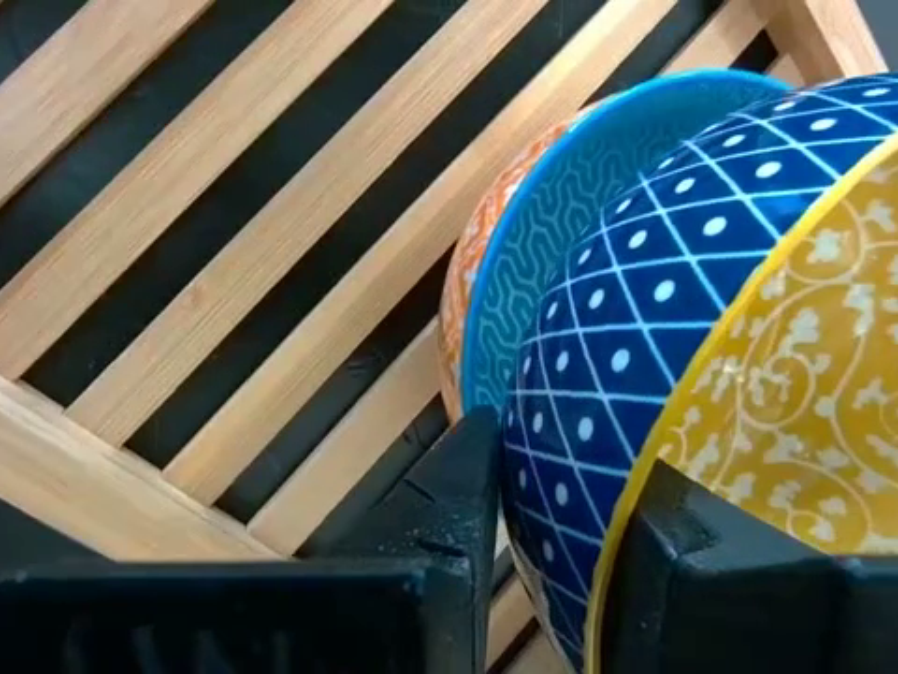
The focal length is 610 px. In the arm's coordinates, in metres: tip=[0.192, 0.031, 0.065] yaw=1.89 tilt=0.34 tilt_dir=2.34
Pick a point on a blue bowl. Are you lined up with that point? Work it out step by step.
Blue bowl: at (637, 356)
Where the gripper would land: (449, 347)
Gap right in the picture ≈ -0.002 m
Gap up in the picture ≈ 0.023 m
Picture right, in the arm's axes = (cos(yaw), sin(yaw)) = (cos(1.89), sin(1.89)) = (-0.314, 0.949)
Picture up, in the arm's axes = (-sin(yaw), cos(yaw)) = (-0.949, -0.314)
Move = gap right · picture right + gap up · picture up = -0.002 · (-0.314, 0.949) + 0.023 · (-0.949, -0.314) = (-0.021, -0.009) m
Target = tip + move = (0.192, 0.031) + (-0.021, -0.009) = (0.171, 0.022) m
Length of the move = √((-0.021)² + (-0.009)²) = 0.023 m
Lined up (within 0.02 m)? 0.023 ≥ 0.02, so no
